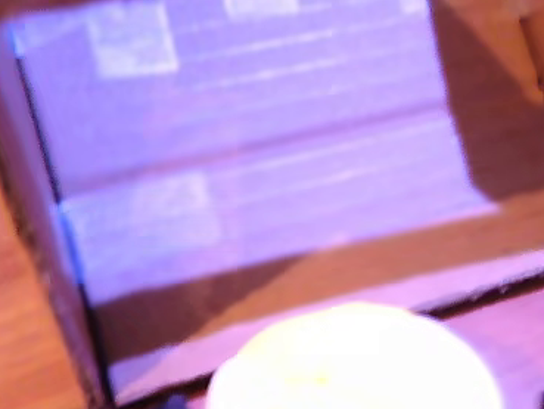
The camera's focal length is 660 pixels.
**Is distance camera to the surface at (443,259) smaller than 40 centimeters? Yes or no?**
yes

**What is the direct line distance between the surface at (443,164) and the surface at (462,301)? No need to be exact.**
4 centimeters

**Where along the depth axis is the surface at (443,164), counting from the camera? No need to be exact.**
18 centimeters

**From this vantage point, how far off is the surface at (264,293)? No need to be exact.**
16 centimeters

**Depth to the surface at (488,223), please. No need to be exact.**
18 centimeters

**Tell me the distance between the camera and the surface at (462,301). No need to be exact.**
17 centimeters

**Tell me the distance from the viewpoint to the surface at (494,359). No need to be exact.**
16 centimeters

**Next, the distance between the surface at (264,293) and the surface at (488,223). No need to be exact.**
6 centimeters

